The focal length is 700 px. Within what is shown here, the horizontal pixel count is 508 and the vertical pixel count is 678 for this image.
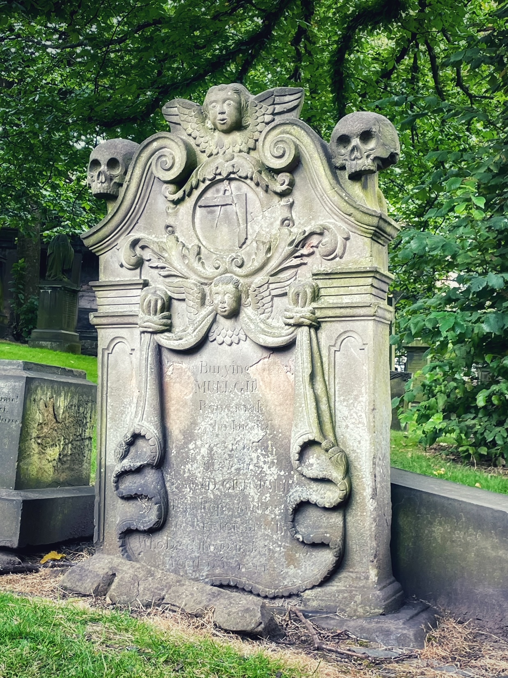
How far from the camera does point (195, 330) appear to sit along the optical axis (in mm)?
4285

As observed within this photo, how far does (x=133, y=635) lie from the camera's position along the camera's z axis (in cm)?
321

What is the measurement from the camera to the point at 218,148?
14.3 ft

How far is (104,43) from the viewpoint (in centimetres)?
952

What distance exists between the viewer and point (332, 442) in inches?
152

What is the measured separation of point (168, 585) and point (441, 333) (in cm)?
389

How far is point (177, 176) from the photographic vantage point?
14.5ft

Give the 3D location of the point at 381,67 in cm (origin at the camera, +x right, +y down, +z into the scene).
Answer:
(204, -437, 1128)

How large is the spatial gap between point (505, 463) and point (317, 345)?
4594mm

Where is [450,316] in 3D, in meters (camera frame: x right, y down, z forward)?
(1.67, -0.19, 5.98)

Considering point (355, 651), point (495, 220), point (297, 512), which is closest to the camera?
point (355, 651)

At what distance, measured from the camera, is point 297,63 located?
9906mm

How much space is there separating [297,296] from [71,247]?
15184mm

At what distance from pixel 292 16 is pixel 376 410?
726 cm

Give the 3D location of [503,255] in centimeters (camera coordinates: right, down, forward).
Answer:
(227, -76, 637)

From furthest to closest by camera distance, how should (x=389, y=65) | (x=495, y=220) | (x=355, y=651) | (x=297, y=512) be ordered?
(x=389, y=65) → (x=495, y=220) → (x=297, y=512) → (x=355, y=651)

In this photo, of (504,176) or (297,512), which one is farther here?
(504,176)

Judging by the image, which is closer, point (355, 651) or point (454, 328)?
point (355, 651)

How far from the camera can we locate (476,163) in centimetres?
628

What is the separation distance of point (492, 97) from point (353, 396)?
17.9 feet

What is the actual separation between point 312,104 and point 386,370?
708 centimetres

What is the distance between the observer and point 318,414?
391 centimetres
